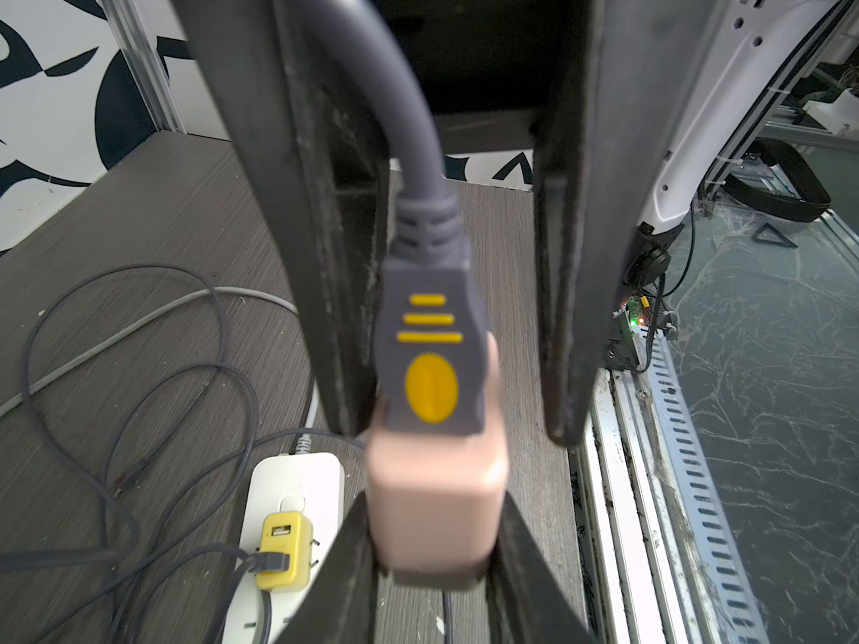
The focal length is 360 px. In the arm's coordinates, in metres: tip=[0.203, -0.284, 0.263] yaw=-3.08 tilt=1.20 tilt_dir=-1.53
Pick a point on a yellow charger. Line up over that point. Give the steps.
Yellow charger: pixel (286, 538)
Going straight down, the gripper lands at: (406, 604)
Error right in the image ~ -0.082 m
Error up in the image ~ 0.027 m
Image right, in the arm's axes = (cos(yaw), sin(yaw)) = (cos(-3.08), sin(-3.08)) = (-0.998, -0.062)
Image up, in the arm's axes = (-sin(yaw), cos(yaw)) = (0.062, -0.998)
Move = error right * image right + error up * image up = -0.082 * (-0.998, -0.062) + 0.027 * (0.062, -0.998) = (0.084, -0.022) m
Target = tip + move = (0.203, -0.284) + (0.084, -0.022) = (0.287, -0.306) m
Distance to move = sqrt(0.084**2 + (-0.022)**2) = 0.087 m
Already lined up (within 0.02 m)? 0.087 >= 0.02, so no
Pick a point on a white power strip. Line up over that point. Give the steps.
White power strip: pixel (300, 481)
Going straight down, the gripper lands at: (406, 604)
Error right in the image ~ -0.092 m
Error up in the image ~ 0.074 m
Image right, in the arm's axes = (cos(yaw), sin(yaw)) = (cos(-3.08), sin(-3.08)) = (-0.998, -0.062)
Image up, in the arm's axes = (-sin(yaw), cos(yaw)) = (0.062, -0.998)
Move = error right * image right + error up * image up = -0.092 * (-0.998, -0.062) + 0.074 * (0.062, -0.998) = (0.096, -0.068) m
Target = tip + move = (0.203, -0.284) + (0.096, -0.068) = (0.299, -0.352) m
Distance to move = sqrt(0.096**2 + (-0.068)**2) = 0.118 m
Already lined up (within 0.02 m)? 0.118 >= 0.02, so no
